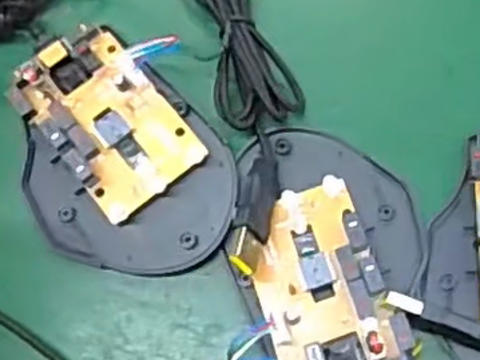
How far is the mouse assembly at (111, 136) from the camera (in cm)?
30.7
